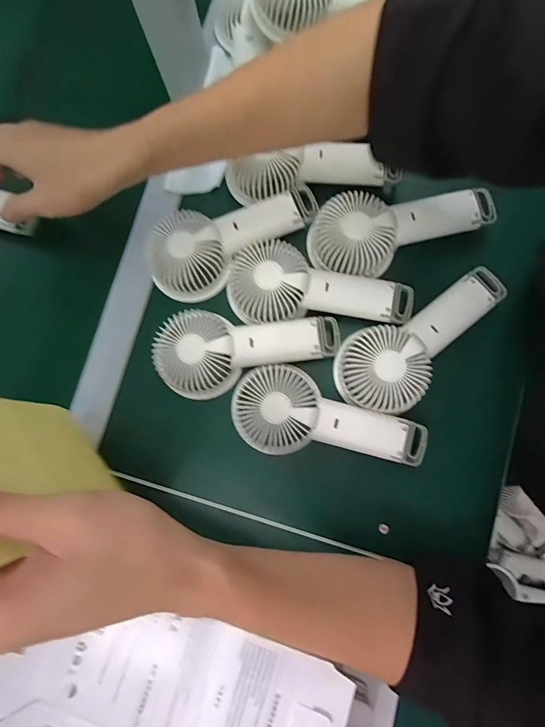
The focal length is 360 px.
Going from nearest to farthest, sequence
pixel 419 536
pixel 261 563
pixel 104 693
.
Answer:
pixel 261 563 → pixel 104 693 → pixel 419 536

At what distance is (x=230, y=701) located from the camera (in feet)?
0.855

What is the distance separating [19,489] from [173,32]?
1.332 feet

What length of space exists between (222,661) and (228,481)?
0.505ft

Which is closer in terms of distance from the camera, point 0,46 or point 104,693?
point 104,693

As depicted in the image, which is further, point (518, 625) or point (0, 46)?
point (0, 46)

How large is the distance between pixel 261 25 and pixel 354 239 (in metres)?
0.243

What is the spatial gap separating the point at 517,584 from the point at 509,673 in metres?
0.707

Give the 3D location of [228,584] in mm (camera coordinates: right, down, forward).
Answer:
(-24, 120, 195)

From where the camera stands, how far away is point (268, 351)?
1.139 ft

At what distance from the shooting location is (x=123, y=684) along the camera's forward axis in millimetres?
265

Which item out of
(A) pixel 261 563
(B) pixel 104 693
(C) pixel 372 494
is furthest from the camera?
(C) pixel 372 494

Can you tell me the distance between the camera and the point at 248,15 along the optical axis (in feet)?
1.220

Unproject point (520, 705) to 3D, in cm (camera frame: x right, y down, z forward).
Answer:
(14.8, 20.4, 21.4)

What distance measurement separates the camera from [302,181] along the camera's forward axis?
37.5 centimetres

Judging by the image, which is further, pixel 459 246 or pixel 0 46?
pixel 0 46

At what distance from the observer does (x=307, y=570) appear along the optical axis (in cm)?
24.5

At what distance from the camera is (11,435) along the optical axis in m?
0.239

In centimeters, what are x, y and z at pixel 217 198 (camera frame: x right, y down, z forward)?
(-6.2, -18.7, 40.4)

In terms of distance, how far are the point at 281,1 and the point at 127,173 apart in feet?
0.795

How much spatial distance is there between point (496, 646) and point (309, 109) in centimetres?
39.3

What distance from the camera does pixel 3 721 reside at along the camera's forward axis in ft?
0.854

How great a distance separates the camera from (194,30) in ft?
1.123
